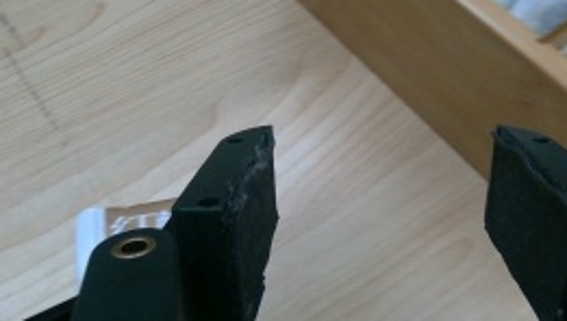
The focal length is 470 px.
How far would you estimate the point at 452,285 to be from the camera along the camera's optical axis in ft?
0.620

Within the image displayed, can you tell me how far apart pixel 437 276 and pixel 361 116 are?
88 millimetres

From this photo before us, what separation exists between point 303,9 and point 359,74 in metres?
0.057

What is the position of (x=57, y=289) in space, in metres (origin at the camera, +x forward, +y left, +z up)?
(0.199, 0.088, -0.051)

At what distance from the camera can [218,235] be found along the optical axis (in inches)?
2.91

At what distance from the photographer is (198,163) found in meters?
0.225

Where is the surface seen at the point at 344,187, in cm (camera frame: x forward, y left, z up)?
(21.5, -2.8, -1.2)

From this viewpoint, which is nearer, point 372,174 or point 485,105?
point 485,105

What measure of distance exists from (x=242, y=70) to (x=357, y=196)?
0.093 meters

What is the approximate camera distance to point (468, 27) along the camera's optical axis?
0.176 m

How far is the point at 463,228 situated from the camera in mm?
202

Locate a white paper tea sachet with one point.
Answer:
[114,222]

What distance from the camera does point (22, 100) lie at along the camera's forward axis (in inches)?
9.79

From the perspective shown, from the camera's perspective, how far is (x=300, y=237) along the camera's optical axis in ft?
0.669

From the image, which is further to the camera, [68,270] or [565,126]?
[68,270]

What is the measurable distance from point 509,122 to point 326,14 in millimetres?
122

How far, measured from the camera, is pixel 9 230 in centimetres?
21.3

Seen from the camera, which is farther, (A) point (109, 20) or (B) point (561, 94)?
(A) point (109, 20)
